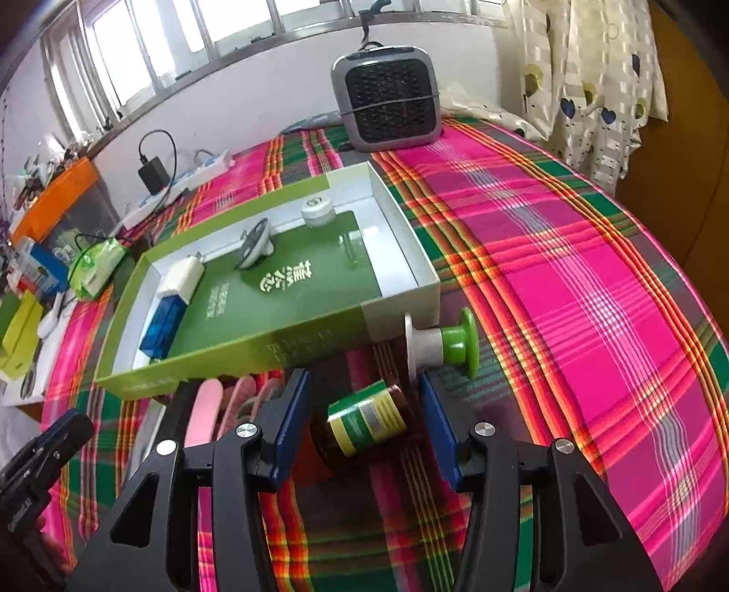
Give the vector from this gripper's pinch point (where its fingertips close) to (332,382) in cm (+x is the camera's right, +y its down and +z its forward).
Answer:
(-1.7, 0.3, 1.1)

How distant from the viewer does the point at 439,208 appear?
210 mm

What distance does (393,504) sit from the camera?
3.83 inches

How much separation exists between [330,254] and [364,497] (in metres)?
0.156

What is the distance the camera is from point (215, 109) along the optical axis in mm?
403

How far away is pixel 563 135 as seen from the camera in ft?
1.308

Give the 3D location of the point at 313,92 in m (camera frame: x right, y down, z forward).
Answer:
(-0.096, -0.416, 0.425)

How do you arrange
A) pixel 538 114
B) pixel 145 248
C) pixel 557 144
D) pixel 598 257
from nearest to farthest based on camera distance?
pixel 598 257 → pixel 145 248 → pixel 538 114 → pixel 557 144

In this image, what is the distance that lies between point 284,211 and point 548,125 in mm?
508

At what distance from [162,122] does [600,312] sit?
734mm

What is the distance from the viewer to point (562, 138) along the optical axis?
404mm

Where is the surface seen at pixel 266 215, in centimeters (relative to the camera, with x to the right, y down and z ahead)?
(-8.3, -7.8, 22.5)

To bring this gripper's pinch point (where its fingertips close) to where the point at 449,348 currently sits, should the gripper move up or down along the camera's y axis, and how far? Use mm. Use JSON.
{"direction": "up", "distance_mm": 18}

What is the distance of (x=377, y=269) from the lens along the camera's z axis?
7.07 inches

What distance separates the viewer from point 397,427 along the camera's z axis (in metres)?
0.102

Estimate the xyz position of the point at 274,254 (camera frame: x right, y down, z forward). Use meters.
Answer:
(-0.069, -0.040, 0.211)

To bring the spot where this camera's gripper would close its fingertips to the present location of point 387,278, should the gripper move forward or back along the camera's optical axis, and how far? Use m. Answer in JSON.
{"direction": "forward", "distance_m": 0.044}

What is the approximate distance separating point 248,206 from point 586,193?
0.322 meters

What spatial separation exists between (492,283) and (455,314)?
0.033 metres

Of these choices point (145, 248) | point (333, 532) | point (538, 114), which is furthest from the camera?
point (538, 114)

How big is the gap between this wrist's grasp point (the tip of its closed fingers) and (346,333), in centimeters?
2.5

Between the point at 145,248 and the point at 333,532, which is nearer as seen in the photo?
the point at 333,532

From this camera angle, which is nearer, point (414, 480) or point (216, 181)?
point (414, 480)

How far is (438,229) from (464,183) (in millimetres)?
76

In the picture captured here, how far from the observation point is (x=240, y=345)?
123mm

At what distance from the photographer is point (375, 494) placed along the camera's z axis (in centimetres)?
10.2

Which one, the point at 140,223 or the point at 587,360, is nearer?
the point at 587,360
